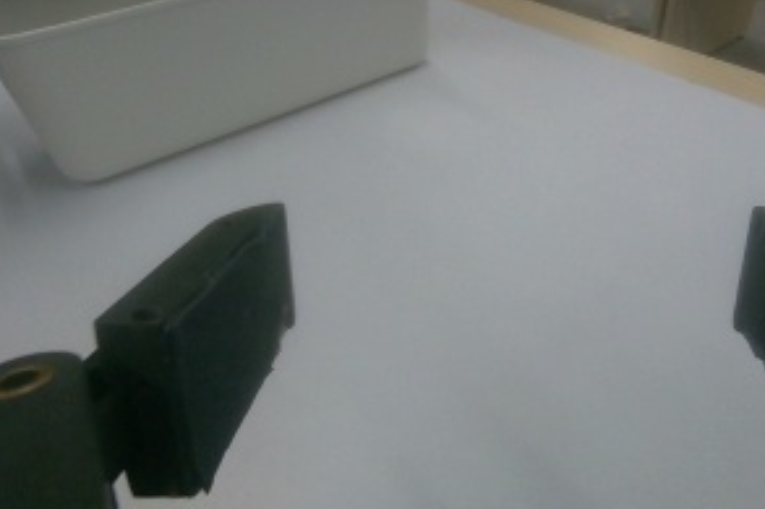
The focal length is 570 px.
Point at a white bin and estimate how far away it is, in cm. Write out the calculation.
Position in the image: (155, 53)
Endpoints: (11, 91), (426, 9)
Span in the image = √((426 − 11)² + (91 − 9)²) = 423 px
Real span ≈ 25.6 cm
Depth = focal length × real span / span in the image = 570 × 25.6 / 423 = 34.5 cm
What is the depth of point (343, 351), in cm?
23.5
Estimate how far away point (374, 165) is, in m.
0.343
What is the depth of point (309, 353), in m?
0.235
